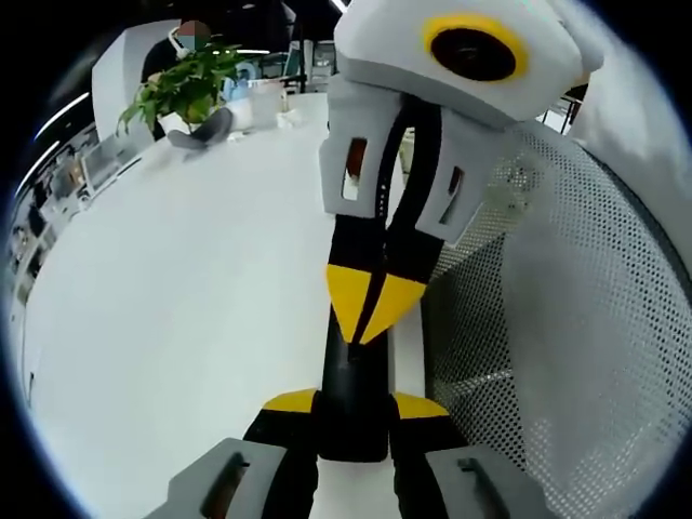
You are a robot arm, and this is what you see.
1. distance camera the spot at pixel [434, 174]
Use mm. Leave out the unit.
90
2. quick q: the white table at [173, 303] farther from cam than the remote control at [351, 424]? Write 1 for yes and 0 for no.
1
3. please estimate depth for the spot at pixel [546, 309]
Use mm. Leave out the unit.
123
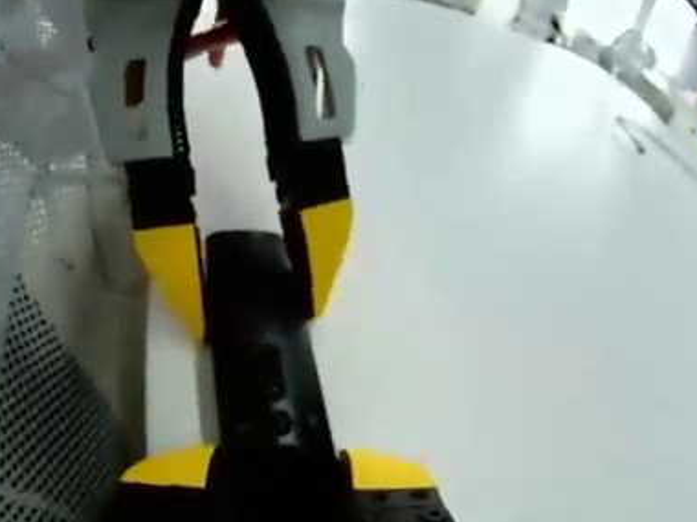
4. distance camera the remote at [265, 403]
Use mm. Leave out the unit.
118
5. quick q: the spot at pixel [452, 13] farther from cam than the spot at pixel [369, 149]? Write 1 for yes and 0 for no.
1
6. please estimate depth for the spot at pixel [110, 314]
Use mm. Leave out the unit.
153
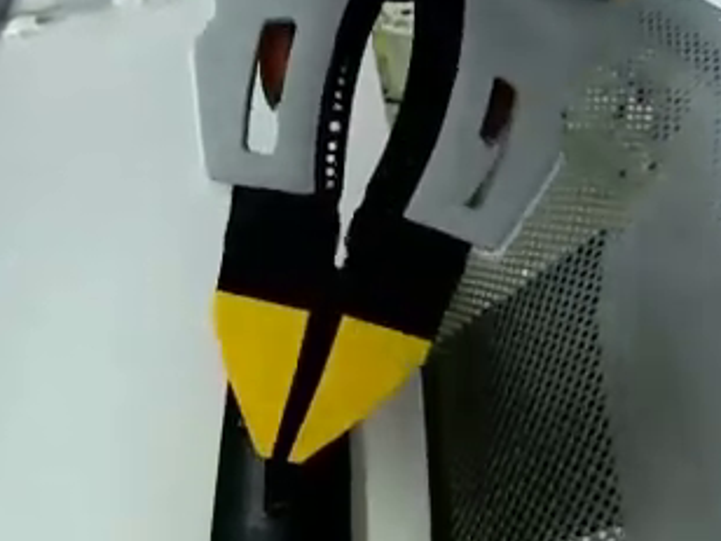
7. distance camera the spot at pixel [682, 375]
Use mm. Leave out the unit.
144
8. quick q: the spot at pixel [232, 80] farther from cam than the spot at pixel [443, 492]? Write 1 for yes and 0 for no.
0
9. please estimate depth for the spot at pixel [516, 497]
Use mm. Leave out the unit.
159
